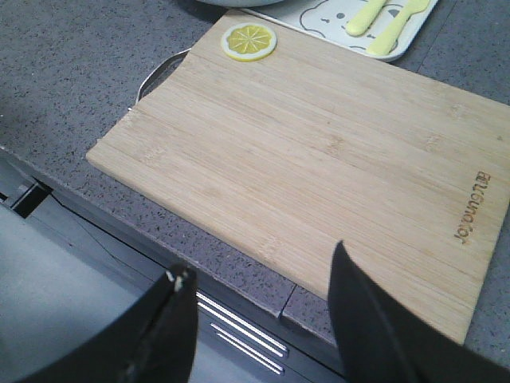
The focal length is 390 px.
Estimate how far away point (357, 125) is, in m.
0.355
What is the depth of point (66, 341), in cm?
110.5
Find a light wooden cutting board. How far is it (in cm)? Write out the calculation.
Location: (319, 159)
Opposite edges: (138, 104), (498, 231)
Span in the image = √((498 - 138)² + (231 - 104)²) = 382 px
Physical span ≈ 32.5 cm
Depth = focal length × physical span / span in the image = 390 × 32.5 / 382 = 33.2 cm
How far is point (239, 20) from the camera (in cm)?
43.6
